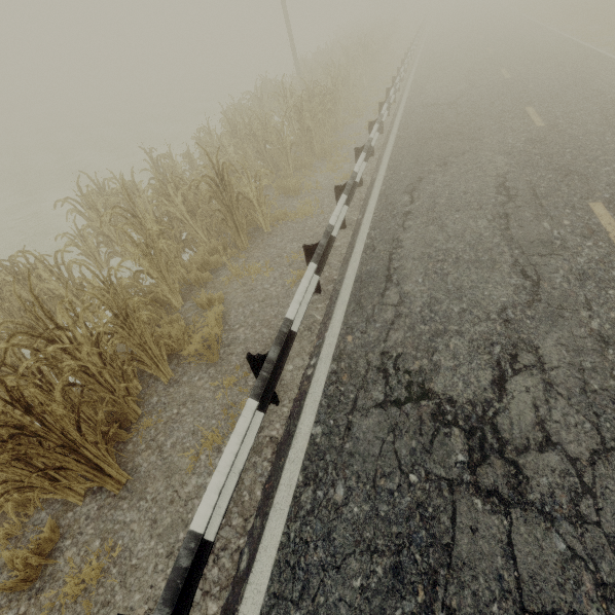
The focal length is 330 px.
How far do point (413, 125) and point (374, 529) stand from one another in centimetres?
1088

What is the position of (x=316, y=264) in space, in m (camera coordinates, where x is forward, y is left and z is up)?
(4.25, -0.11, 0.56)

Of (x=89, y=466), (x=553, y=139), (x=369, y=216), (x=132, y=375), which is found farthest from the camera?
(x=553, y=139)

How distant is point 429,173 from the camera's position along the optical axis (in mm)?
7383

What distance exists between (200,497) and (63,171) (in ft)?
70.0

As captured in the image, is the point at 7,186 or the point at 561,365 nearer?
the point at 561,365

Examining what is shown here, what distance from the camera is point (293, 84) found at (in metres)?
14.7

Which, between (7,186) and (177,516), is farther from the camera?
(7,186)

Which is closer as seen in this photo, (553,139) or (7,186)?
(553,139)

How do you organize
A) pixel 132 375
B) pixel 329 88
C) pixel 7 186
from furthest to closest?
1. pixel 7 186
2. pixel 329 88
3. pixel 132 375

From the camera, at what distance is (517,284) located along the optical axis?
170 inches

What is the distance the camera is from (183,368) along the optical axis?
183 inches

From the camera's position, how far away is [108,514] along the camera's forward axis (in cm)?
335

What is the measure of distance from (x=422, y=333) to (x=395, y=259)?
1.65 meters

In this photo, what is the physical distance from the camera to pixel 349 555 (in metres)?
2.59

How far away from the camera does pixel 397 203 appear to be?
21.9 feet

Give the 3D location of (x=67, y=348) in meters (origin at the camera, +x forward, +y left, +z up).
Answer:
(3.27, 2.39, -0.40)

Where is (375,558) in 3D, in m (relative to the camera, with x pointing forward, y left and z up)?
(2.54, -0.52, -1.92)

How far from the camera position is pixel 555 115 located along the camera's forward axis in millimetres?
8427

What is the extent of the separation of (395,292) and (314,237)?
256cm

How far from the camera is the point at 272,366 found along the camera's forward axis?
314 cm
